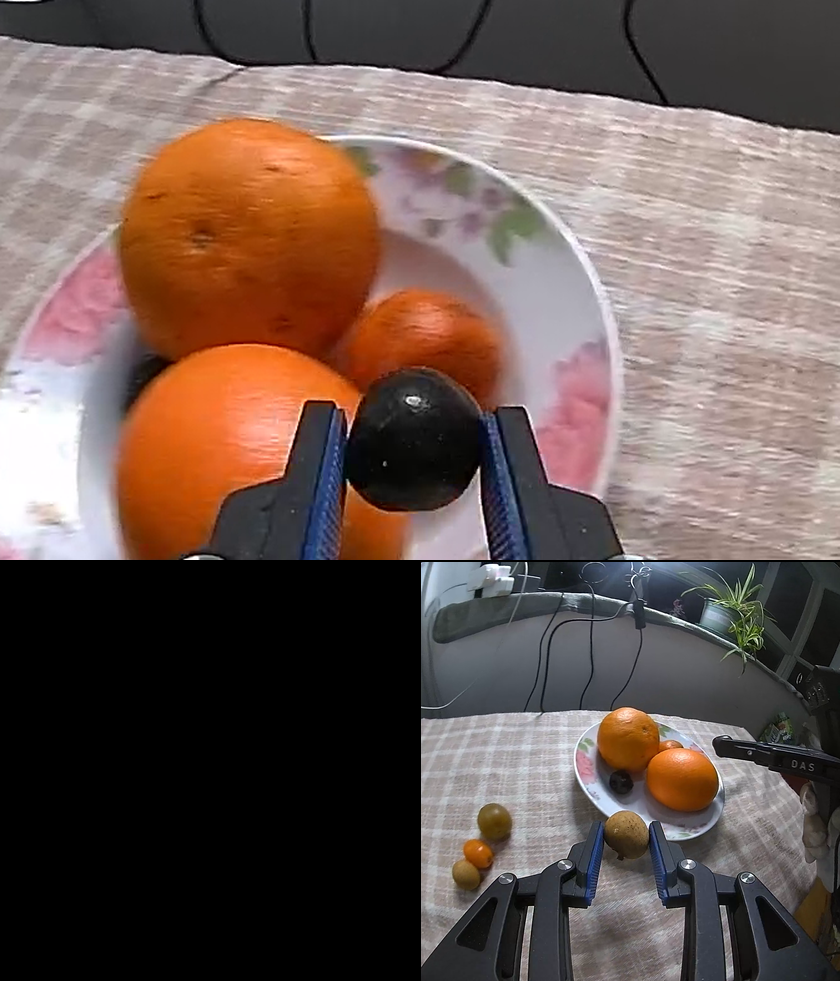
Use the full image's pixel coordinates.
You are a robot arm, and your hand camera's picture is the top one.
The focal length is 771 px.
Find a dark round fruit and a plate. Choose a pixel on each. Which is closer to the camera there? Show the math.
Dark round fruit: at (414, 439), depth: about 11.4 cm
Plate: at (562, 308), depth: about 19.2 cm
Depths: 11.4 < 19.2
Answer: dark round fruit
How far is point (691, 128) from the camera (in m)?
0.262
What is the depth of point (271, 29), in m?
0.532
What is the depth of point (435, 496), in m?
0.117
